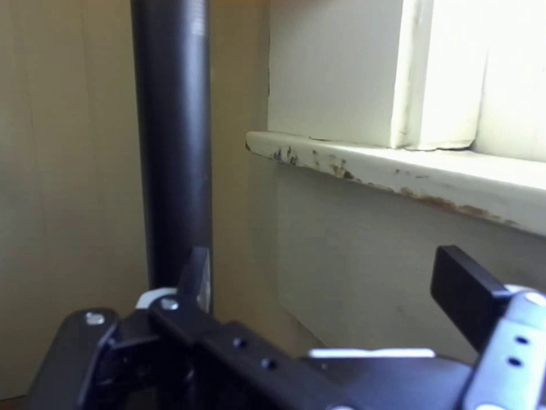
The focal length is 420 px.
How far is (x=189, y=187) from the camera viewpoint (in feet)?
0.59

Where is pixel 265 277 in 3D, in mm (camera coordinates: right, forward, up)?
(-9, 448, -78)

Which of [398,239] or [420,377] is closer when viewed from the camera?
[420,377]

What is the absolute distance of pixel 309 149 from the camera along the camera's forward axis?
281 mm

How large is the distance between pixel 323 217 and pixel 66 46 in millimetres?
436

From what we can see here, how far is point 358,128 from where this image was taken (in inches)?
10.90

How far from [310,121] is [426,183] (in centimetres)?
13.8

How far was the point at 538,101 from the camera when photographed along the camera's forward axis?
0.24m

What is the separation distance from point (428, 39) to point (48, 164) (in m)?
0.51

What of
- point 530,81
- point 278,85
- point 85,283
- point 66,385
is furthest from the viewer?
point 85,283

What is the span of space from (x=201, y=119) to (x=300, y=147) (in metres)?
0.12

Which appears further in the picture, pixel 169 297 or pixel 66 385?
pixel 169 297

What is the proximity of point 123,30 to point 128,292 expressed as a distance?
38.9 centimetres

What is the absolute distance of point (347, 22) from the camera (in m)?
0.28

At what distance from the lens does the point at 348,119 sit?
284 mm

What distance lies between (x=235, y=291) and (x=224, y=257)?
0.05 metres

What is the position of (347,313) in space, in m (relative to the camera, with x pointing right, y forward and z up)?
(0.052, 0.298, -0.076)

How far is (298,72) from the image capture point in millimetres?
325

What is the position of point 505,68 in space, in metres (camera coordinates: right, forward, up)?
(0.134, 0.252, 0.079)

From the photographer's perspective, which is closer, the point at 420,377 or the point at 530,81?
the point at 420,377

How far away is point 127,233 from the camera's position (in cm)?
62.7

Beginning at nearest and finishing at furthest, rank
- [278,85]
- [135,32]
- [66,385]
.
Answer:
[66,385], [135,32], [278,85]

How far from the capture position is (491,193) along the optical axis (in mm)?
168
